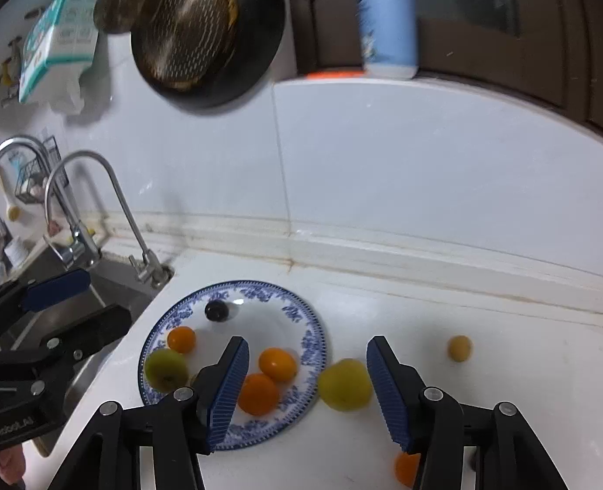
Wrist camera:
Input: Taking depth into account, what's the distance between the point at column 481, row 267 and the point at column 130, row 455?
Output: 37 centimeters or so.
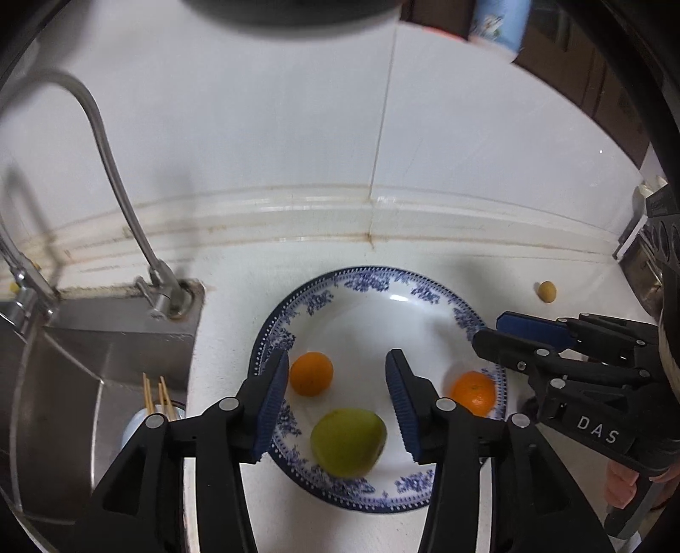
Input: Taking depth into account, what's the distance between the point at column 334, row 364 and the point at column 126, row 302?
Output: 26 centimeters or so.
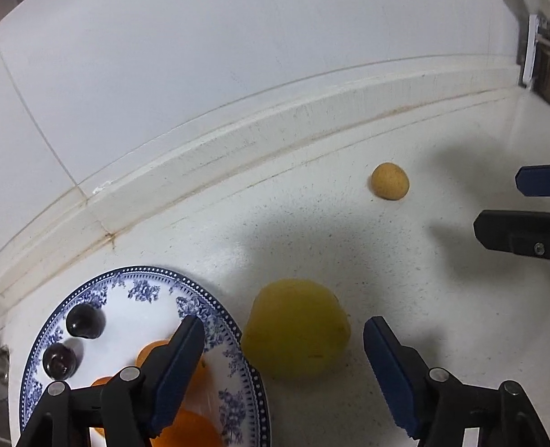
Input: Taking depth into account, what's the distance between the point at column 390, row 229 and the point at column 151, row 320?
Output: 17 centimeters or so.
